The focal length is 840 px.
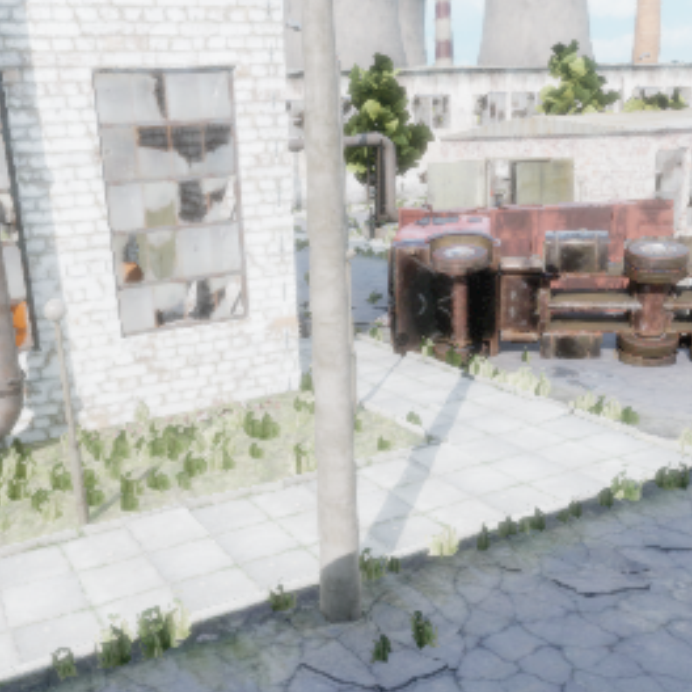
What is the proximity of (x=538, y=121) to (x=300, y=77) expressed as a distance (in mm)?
28919

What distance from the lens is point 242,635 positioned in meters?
9.54

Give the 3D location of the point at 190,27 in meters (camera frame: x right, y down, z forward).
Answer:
(-3.05, -6.09, 16.28)

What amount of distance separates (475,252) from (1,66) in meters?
10.8

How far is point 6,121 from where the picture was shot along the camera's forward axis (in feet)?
49.3

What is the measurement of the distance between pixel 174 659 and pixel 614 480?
7.18m

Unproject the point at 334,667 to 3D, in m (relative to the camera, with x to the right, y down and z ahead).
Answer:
(-0.15, 3.46, 8.86)

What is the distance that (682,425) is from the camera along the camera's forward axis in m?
16.0

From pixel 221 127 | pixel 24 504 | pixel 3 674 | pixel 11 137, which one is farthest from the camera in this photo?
pixel 221 127

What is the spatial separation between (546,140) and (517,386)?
21856 mm

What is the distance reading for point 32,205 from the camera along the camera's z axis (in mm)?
15373

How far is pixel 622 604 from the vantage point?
1009cm

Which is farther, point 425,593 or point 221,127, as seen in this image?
point 221,127

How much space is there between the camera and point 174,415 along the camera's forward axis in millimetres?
17495

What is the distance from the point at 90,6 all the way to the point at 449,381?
10.7 metres

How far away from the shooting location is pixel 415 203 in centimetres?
6379

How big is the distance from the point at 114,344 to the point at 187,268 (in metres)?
7.30

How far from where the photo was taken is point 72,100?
15404 mm

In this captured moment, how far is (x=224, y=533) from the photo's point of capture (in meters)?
12.1

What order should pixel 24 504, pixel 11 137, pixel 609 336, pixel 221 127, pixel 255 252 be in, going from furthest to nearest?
pixel 609 336 > pixel 221 127 > pixel 255 252 > pixel 11 137 > pixel 24 504

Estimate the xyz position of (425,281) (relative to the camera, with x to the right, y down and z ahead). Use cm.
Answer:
(187, -152, 2068)

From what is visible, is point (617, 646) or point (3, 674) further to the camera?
point (617, 646)

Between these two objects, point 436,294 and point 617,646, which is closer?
point 617,646
